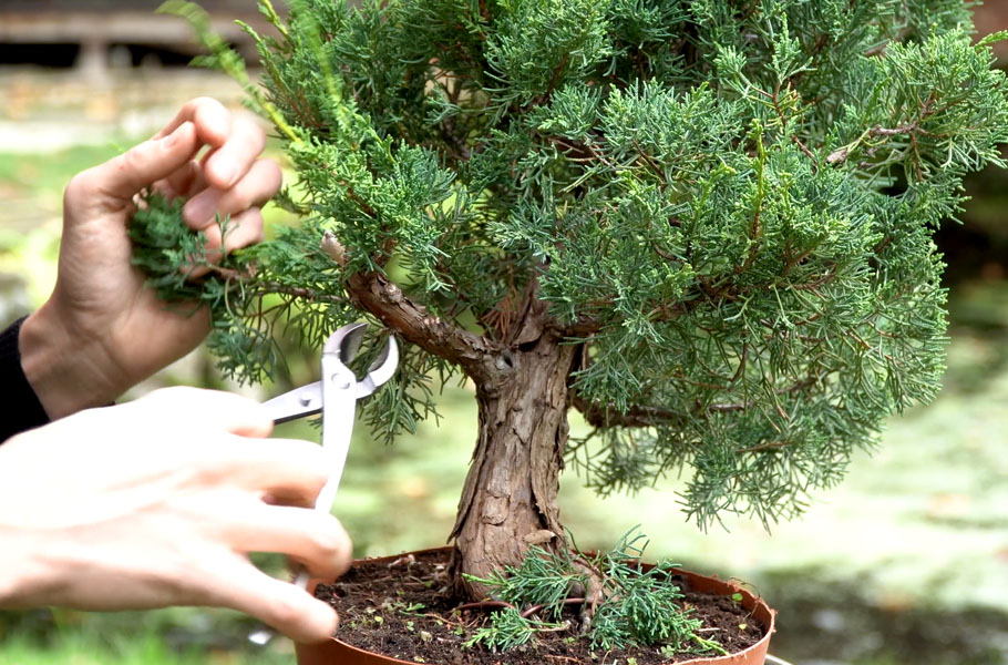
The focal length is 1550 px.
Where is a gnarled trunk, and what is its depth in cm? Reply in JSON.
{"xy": [516, 462], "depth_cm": 82.3}
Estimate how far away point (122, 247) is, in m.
0.87
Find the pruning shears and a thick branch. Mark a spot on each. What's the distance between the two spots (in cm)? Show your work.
Pruning shears: at (336, 403), depth ≈ 76.8 cm
Thick branch: at (415, 319), depth ≈ 76.2 cm
Gap across the image ≈ 5.8 cm
Depth gap = 76.8 - 76.2 = 0.6 cm
Distance = √(gap across the image² + depth gap²) = √(5.8² + 0.6²) = 5.8 cm
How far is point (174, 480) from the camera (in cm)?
62.2
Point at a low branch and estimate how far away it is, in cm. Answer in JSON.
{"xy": [666, 415], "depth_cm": 87.4}
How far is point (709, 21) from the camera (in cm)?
77.7
